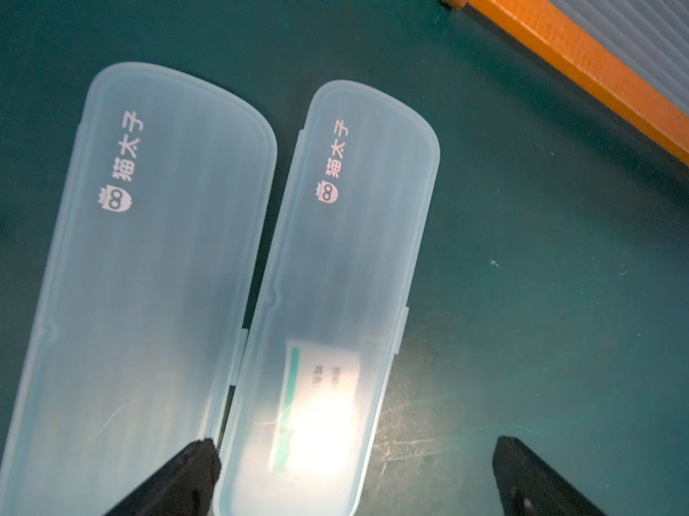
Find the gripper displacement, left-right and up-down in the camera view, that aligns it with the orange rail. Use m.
right 0.096 m, up 0.132 m
